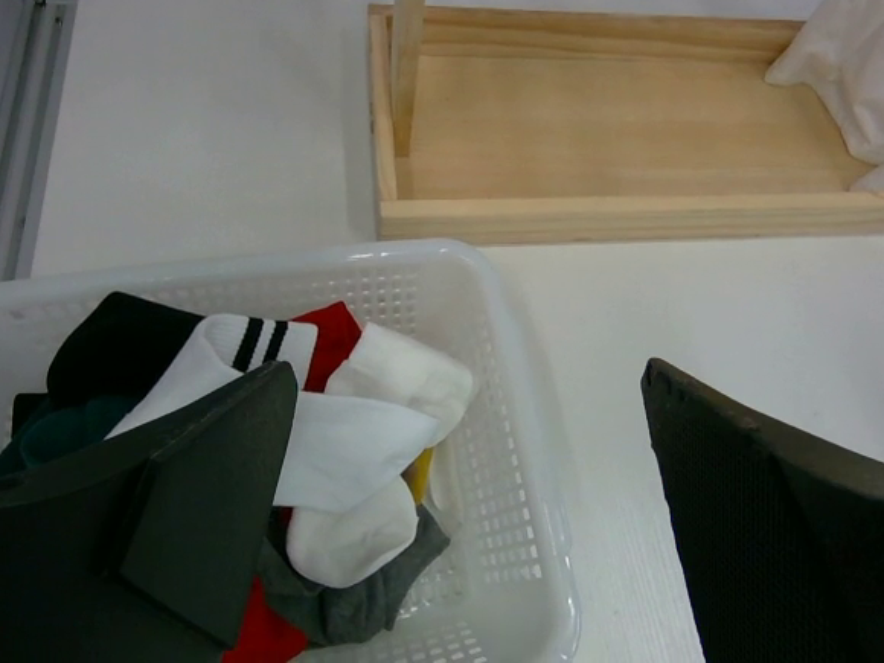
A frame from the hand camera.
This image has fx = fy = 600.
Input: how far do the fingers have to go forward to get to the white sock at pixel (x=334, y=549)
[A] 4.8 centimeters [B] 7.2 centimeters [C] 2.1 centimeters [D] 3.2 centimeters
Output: D
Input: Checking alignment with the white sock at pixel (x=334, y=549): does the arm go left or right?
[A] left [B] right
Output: A
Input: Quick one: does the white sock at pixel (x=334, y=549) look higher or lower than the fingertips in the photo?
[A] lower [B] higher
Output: A
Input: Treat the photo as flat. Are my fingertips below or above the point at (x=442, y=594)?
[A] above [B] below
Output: A
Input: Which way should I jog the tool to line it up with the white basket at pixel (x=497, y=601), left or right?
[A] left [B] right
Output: B
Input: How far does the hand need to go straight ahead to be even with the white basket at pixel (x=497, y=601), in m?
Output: 0.011 meters
